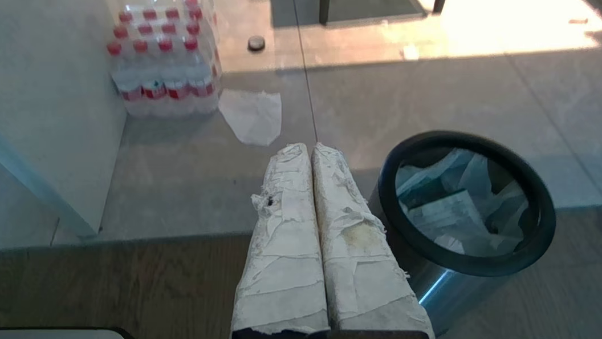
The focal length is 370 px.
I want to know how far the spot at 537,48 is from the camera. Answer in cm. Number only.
120.1
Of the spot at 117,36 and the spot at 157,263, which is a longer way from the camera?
spot at 117,36
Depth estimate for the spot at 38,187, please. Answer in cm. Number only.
62.8
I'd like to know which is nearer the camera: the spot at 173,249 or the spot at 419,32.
spot at 173,249
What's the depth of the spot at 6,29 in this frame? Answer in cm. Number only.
55.9
